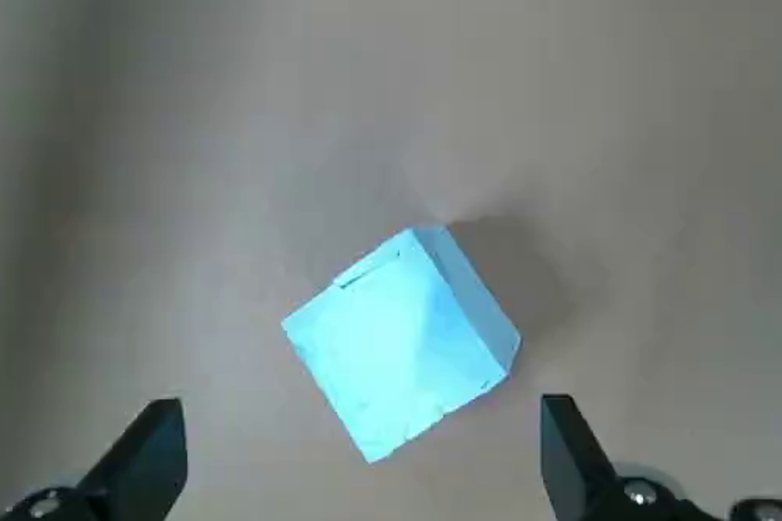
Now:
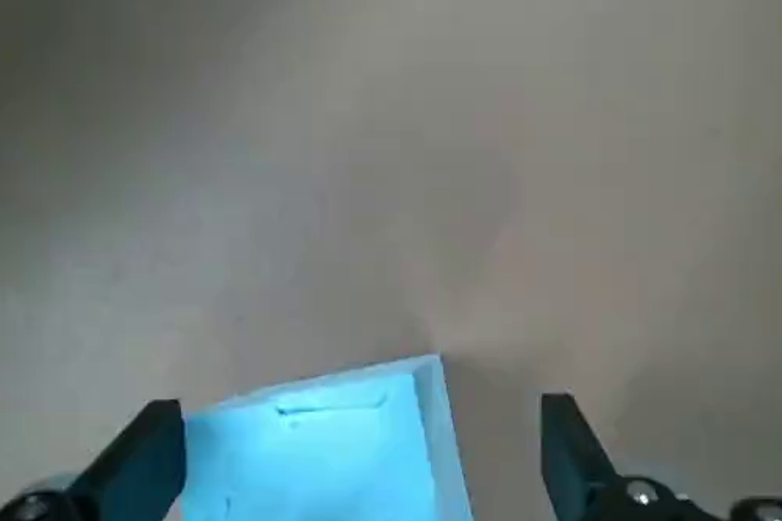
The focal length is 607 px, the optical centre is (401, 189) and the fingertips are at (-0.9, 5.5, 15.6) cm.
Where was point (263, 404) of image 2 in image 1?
[329, 287]
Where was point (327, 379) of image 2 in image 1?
[360, 263]
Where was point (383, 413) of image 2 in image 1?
[402, 262]
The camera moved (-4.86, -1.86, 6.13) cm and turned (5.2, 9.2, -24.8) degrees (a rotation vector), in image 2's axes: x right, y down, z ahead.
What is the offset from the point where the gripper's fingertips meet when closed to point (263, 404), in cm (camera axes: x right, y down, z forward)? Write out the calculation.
In image 1: (329, 287)
Lens distortion: small
Without the rotation = (329, 287) rotated by (-5.2, -9.2, 24.8) degrees = (179, 284)
Disparity in y = 284 − 404 = -120 px
Pixels from centre = 284 − 189 = 95 px
Depth = (focal length × move down − pixels from centre × move ahead) ÷ disparity = (607 × (-1.86) − 95 × 6.13) ÷ (-120) = (-1129.02 − 582.35) ÷ (-120) = -1711.37 ÷ (-120) = 14.3 cm
Right of the camera = (x − centre x) × depth ÷ focal length = (263 − 401) × 14.3 ÷ 607 = -3.3 cm
Down from the camera = (y − centre y) × depth ÷ focal length = (404 − 189) × 14.3 ÷ 607 = 5.1 cm
From the fingertips = (right, down, depth) − fingertips = (-3.3, 5.1, 14.3) − (-0.9, 5.5, 15.6) = (-2.4, -0.4, -1.3) cm
Between the fingers? maybe
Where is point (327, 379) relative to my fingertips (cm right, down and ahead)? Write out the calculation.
In image 1: (360, 263)
Lens distortion: small
Without the rotation = (360, 263) rotated by (-5.2, -9.2, 24.8) degrees = (221, 274)
Disparity in x = 221 − 327 = -106 px
Pixels from centre = 221 − 401 = -180 px
Depth = (focal length × move right − pixels from centre × move ahead) ÷ disparity = (607 × (-4.86) − (-180) × 6.13) ÷ (-106) = (-2950.02 − (-1103.4)) ÷ (-106) = -1846.62 ÷ (-106) = 17.4 cm
Right of the camera = (x − centre x) × depth ÷ focal length = (327 − 401) × 17.4 ÷ 607 = -2.1 cm
Down from the camera = (y − centre y) × depth ÷ focal length = (379 − 189) × 17.4 ÷ 607 = 5.4 cm
From the fingertips = (right, down, depth) − fingertips = (-2.1, 5.4, 17.4) − (-0.9, 5.5, 15.6) = (-1.2, -0.1, 1.8) cm
Between the fingers? no
